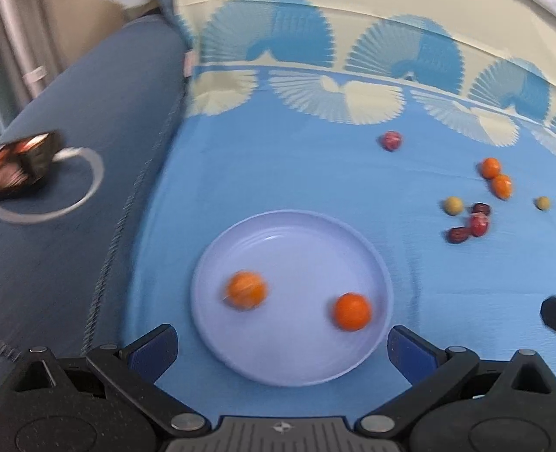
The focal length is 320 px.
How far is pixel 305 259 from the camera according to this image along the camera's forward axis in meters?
0.35

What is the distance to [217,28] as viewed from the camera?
1.723 ft

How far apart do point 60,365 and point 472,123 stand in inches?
28.47

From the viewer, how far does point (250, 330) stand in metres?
0.30

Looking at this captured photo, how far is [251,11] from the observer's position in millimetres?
510

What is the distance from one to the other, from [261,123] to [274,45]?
0.18 m

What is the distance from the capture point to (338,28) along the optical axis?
53.6cm

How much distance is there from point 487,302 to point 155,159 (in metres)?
0.47

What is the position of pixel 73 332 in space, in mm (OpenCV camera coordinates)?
(-172, 85, 220)

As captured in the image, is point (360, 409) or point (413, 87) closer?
point (360, 409)

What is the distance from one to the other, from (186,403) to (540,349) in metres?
0.40

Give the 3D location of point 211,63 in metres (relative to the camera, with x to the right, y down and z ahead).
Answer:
(-0.130, -0.319, 0.565)

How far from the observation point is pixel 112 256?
0.30 metres

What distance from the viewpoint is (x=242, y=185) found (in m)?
0.43

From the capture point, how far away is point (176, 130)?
0.50 meters

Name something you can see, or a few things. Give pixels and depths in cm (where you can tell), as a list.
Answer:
- pale lilac plate (294,368): 27.3 cm
- dark packet (4,170)
- dark blue cushion (56,220): 22.6 cm

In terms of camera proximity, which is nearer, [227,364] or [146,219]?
[227,364]

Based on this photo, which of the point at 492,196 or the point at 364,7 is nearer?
the point at 492,196
